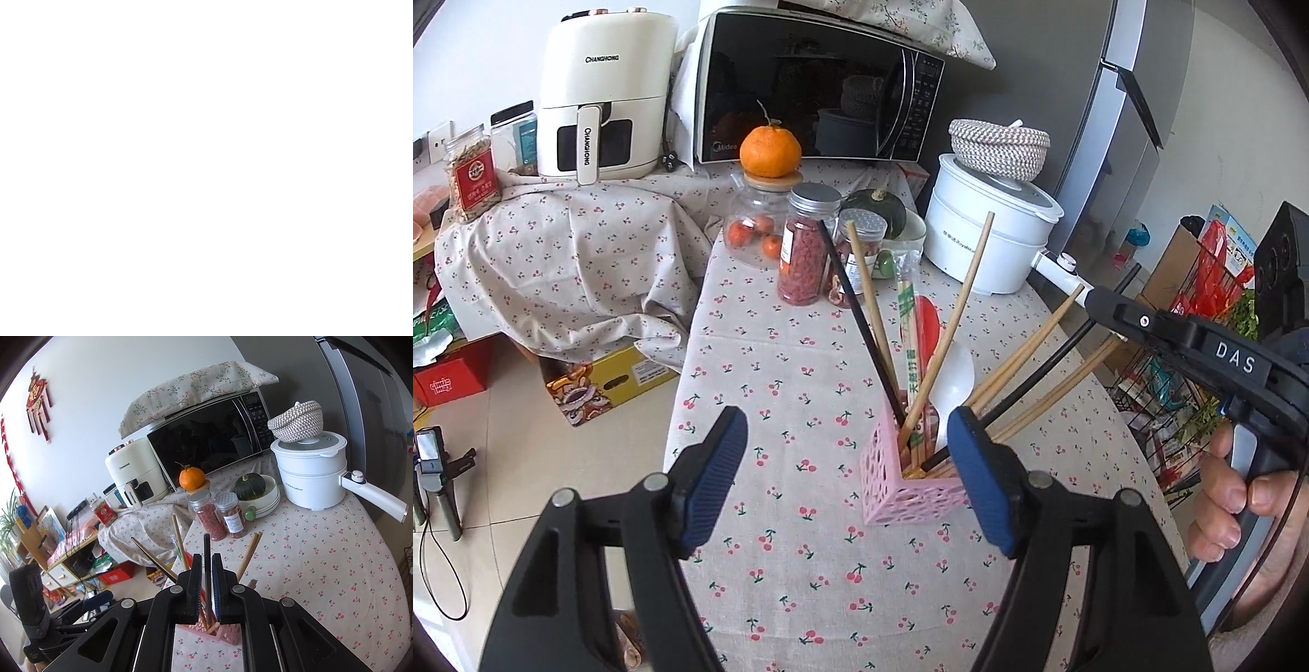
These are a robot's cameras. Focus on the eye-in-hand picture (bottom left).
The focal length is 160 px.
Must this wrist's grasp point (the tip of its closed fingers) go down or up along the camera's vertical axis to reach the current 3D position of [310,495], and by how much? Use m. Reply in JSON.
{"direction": "up", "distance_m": 0.094}

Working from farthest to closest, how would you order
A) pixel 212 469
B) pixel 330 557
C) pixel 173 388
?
pixel 212 469 → pixel 173 388 → pixel 330 557

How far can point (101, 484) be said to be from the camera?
0.846m

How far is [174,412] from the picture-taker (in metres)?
0.438

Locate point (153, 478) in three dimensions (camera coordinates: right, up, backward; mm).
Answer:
(-230, 169, -641)

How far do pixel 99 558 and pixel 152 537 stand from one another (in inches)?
18.58

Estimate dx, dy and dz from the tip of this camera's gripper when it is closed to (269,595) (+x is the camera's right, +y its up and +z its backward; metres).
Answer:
(0.121, -0.119, -0.146)

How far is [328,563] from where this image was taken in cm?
25.7

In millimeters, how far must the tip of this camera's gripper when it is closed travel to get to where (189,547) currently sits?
370

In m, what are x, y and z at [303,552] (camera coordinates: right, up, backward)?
(0.217, -0.080, -0.310)

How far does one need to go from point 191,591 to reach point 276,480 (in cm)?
63.9

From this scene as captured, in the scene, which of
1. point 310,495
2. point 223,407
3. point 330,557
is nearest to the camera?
point 330,557

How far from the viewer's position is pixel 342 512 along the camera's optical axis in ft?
1.059

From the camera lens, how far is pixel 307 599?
8.93 inches

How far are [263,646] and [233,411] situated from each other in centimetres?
60.6

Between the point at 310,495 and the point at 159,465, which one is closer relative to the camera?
the point at 310,495

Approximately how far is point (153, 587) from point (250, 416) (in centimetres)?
96.7

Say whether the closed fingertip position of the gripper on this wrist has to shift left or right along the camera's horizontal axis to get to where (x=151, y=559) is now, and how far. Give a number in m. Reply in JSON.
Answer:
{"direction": "left", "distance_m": 0.086}

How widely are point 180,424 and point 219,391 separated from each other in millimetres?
180

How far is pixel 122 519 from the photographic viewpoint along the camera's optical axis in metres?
0.682

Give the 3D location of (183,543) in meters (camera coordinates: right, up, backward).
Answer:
(-0.079, -0.085, -0.513)

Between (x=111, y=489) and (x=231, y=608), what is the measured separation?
0.848 m

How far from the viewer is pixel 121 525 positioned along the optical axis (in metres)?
0.672

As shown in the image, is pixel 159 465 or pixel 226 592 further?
pixel 159 465

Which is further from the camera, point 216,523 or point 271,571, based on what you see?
point 216,523

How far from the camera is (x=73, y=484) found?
2.627 ft

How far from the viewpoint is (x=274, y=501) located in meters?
0.429
